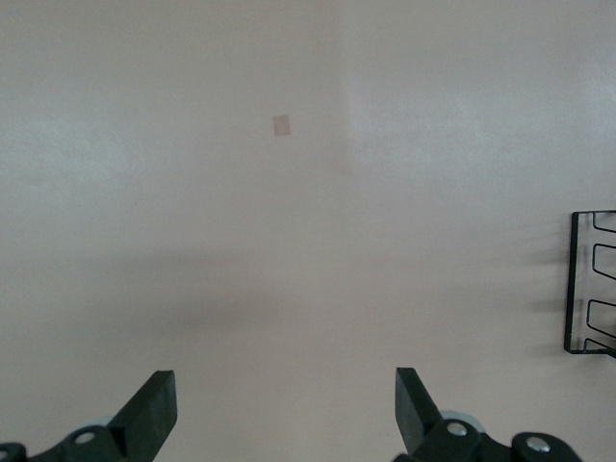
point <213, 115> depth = 55.3 cm
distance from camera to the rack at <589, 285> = 58.1 cm
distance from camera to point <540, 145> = 55.6 cm
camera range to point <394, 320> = 59.0 cm
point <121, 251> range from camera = 57.9 cm
